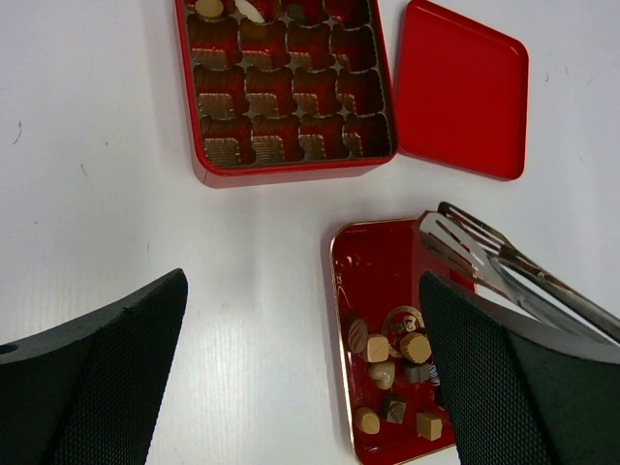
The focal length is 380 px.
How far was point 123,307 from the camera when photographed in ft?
0.343

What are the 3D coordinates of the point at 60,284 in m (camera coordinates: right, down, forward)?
(-0.201, 0.040, 0.301)

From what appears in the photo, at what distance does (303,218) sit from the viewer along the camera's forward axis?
37.5cm

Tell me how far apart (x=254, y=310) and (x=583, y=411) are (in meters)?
0.308

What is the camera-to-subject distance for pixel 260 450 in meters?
0.343

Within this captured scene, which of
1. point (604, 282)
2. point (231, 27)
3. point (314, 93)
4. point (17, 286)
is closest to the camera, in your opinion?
point (17, 286)

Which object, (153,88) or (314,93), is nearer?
(153,88)

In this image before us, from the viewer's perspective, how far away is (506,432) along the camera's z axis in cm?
8.5

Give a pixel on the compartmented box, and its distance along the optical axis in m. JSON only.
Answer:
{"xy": [292, 174], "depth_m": 0.335}

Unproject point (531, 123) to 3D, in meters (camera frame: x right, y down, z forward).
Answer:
(0.286, -0.144, 0.488)

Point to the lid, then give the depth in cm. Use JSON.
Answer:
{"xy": [460, 92], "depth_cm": 45.1}

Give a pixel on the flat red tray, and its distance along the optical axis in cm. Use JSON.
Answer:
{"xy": [373, 263], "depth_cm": 39.4}

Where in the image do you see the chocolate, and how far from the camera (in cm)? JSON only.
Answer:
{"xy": [378, 349], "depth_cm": 37.7}

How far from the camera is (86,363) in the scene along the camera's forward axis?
0.082 m

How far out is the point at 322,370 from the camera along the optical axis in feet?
1.209

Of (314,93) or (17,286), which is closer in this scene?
(17,286)

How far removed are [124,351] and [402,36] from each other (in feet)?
1.435

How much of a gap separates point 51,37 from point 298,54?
0.214 meters

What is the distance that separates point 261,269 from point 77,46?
0.813 feet

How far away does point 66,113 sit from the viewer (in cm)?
31.2

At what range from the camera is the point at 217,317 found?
1.116 ft
